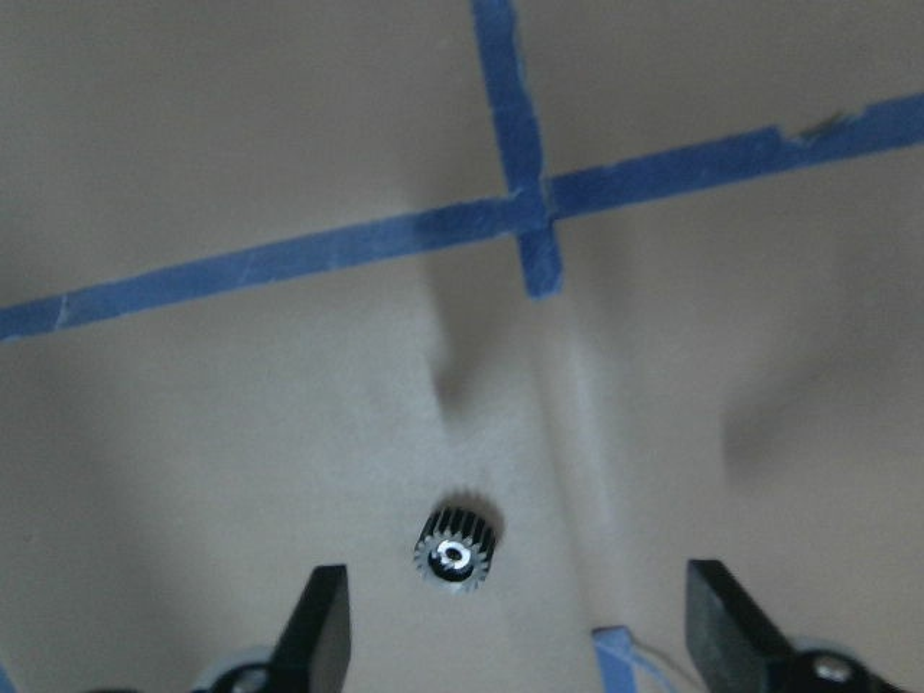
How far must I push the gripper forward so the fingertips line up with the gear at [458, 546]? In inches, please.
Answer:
1 inch
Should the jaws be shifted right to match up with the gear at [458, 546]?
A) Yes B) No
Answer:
B
